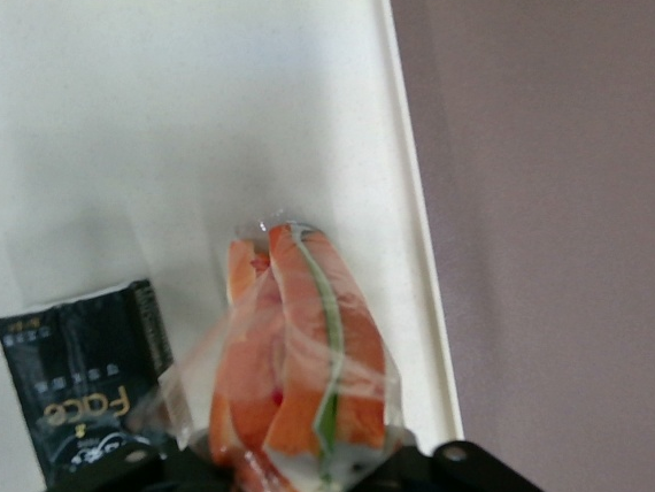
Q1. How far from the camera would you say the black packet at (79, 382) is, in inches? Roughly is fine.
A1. 7 in.

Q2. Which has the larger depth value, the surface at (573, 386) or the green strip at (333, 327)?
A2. The surface at (573, 386).

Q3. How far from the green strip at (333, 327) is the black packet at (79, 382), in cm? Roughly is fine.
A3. 11 cm.

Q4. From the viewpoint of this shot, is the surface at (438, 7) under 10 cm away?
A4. No.

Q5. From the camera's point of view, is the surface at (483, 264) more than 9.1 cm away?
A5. Yes.

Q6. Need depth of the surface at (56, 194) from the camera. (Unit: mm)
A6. 193 mm.

